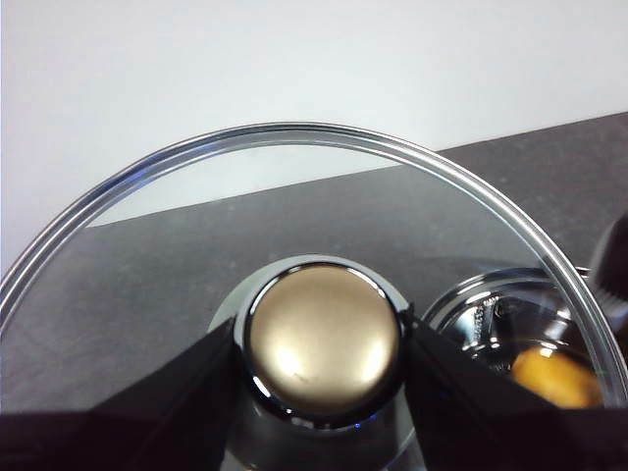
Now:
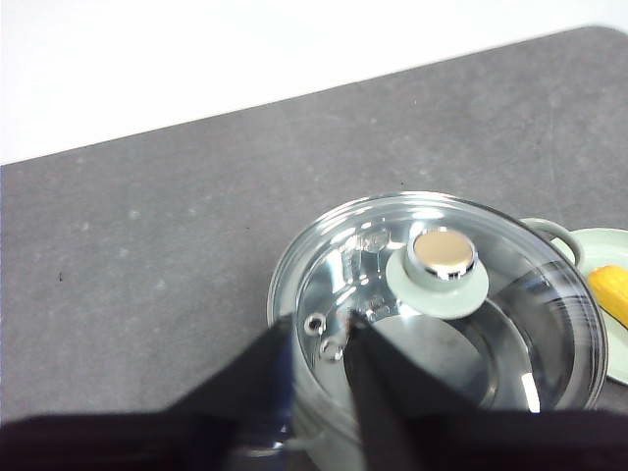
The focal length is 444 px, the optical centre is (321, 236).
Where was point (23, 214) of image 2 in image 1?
[183, 251]
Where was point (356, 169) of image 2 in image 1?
[483, 228]
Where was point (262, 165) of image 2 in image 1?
[388, 219]
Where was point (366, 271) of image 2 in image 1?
[497, 334]
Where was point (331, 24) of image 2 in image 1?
[463, 89]
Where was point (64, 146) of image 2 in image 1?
[219, 195]
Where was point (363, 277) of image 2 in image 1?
[494, 340]
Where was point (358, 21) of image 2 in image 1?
[491, 85]
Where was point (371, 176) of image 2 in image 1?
[499, 236]
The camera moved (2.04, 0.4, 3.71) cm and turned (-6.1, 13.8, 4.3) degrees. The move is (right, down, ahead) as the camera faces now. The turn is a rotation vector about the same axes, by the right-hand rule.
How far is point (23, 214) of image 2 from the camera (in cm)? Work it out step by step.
In image 1: (183, 251)
Lens distortion: small
Without the rotation = (183, 251) rotated by (6.1, -13.8, -4.3) degrees = (53, 218)
Parallax in x = 53 - 23 = 30 px
Pixels from centre = 53 - 321 = -268 px
Depth = (focal length * move right - pixels from centre * move ahead) / parallax = (444 * 2.04 - (-268) * 3.71) / 30 = (905.76 - (-994.28)) / 30 = 1900.04 / 30 = 63.3 cm
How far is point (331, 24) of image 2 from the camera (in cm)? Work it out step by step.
In image 1: (463, 89)
Lens distortion: small
Without the rotation = (463, 89) rotated by (6.1, -13.8, -4.3) degrees = (342, 36)
Parallax in y = 36 - 24 = 12 px
Pixels from centre = 36 - 236 = -200 px
Depth = (focal length * move down - pixels from centre * move ahead) / parallax = (444 * 0.4 - (-200) * 3.71) / 12 = (177.6 - (-742)) / 12 = 919.6 / 12 = 76.6 cm
